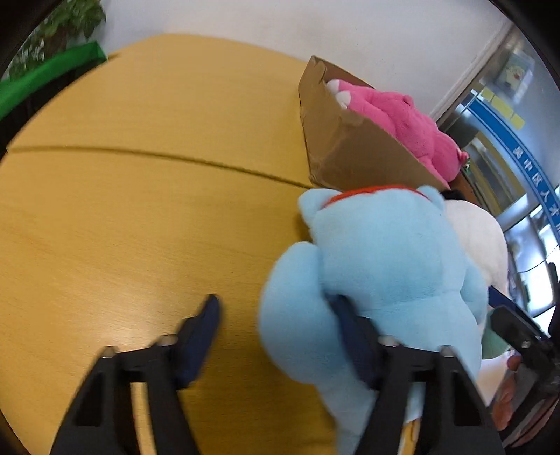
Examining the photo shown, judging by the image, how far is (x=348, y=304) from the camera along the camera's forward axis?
10.4cm

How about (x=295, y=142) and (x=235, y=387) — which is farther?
(x=295, y=142)

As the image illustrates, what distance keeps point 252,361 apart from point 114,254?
0.12 metres

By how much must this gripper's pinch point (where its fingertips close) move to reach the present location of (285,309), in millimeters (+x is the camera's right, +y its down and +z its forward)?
(4, 1, -23)

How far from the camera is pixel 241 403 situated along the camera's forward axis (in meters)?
0.10

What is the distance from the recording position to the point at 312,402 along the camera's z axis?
0.12 m

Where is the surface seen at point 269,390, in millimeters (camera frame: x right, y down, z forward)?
(-5, 97, 116)

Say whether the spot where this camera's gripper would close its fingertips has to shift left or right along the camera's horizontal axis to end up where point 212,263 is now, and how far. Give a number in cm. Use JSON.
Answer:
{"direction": "left", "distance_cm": 4.4}

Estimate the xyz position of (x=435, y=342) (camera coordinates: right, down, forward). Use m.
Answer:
(0.085, 0.055, 0.083)

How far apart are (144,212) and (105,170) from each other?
0.07m

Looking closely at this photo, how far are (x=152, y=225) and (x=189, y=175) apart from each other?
0.06 meters

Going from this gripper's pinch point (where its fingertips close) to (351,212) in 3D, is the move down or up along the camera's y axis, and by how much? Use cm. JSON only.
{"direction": "up", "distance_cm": 5.2}

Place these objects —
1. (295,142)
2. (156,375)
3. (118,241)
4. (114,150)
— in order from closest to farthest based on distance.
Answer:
(156,375)
(118,241)
(114,150)
(295,142)

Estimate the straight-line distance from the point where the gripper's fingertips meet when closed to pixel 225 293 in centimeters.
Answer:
3.5

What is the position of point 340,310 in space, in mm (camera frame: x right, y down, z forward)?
(32, 35, 102)

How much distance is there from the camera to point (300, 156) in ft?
0.80

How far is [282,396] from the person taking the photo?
0.12 metres

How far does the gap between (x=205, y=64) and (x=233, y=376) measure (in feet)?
1.68

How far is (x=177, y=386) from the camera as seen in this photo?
63mm

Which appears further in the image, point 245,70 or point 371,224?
point 245,70

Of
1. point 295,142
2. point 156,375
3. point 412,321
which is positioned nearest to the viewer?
point 156,375

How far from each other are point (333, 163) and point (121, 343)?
0.755ft

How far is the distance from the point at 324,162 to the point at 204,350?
191mm

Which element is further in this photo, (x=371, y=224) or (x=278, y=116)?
(x=278, y=116)

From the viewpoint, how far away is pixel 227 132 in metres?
0.22

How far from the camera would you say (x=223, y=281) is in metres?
0.14

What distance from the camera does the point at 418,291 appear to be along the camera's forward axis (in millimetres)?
96
